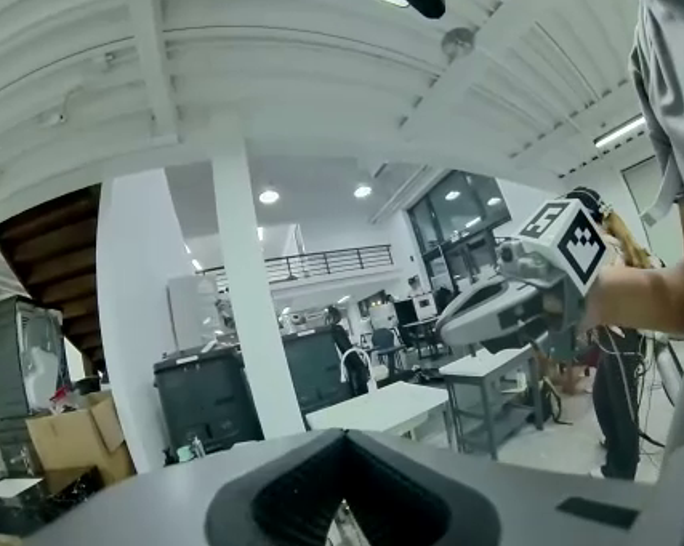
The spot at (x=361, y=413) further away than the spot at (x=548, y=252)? Yes
